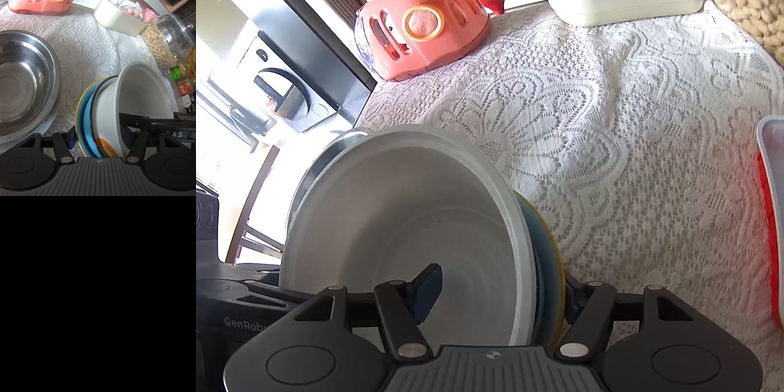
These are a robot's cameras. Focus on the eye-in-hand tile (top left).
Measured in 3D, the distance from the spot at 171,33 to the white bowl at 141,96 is 15.8 in.
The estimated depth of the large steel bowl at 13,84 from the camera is 5.6 in.
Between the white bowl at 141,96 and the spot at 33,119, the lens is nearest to the spot at 33,119.
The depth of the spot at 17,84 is 5.7 in.
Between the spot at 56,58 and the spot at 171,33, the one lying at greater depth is the spot at 171,33.
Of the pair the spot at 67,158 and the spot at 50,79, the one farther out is the spot at 50,79.
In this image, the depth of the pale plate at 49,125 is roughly 5.0 in.
